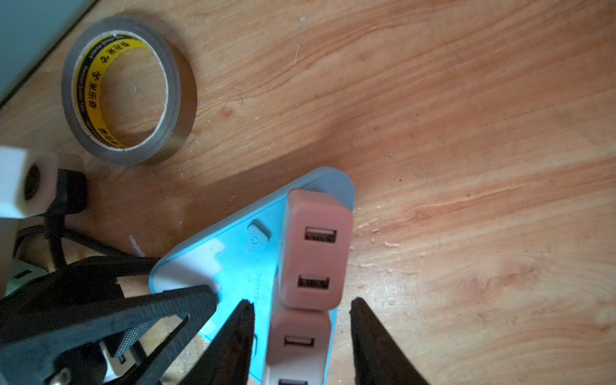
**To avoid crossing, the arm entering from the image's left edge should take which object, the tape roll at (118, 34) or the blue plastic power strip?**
The tape roll.

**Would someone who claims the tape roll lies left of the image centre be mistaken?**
No.

